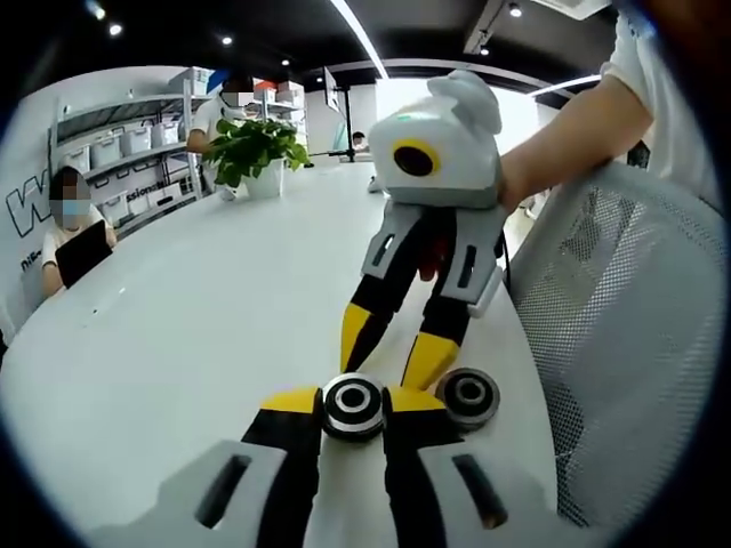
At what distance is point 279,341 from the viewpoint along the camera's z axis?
18.9 centimetres

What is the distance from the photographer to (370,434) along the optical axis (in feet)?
0.378

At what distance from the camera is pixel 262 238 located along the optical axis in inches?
15.84

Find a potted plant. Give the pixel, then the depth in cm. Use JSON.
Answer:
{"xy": [255, 148], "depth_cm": 61.6}

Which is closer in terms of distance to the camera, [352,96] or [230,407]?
[230,407]

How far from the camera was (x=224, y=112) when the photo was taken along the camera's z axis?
1.007 metres

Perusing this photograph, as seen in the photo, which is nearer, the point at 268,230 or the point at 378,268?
the point at 378,268

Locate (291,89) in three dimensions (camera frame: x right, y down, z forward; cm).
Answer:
(-134.9, -368.4, 352.6)

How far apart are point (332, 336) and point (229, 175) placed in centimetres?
71.3

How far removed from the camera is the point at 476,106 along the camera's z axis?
0.309 ft

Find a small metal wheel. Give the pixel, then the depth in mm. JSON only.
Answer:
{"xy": [351, 408], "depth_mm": 118}

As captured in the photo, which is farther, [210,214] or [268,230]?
[210,214]

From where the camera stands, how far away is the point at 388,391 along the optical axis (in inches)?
4.45

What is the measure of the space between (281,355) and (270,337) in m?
0.025

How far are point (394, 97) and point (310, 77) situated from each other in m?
2.026

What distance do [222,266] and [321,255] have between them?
0.153 meters

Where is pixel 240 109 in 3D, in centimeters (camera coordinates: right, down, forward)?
(-74.1, -103.8, 107.9)

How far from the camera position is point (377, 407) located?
0.391ft

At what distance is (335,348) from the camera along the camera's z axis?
182mm
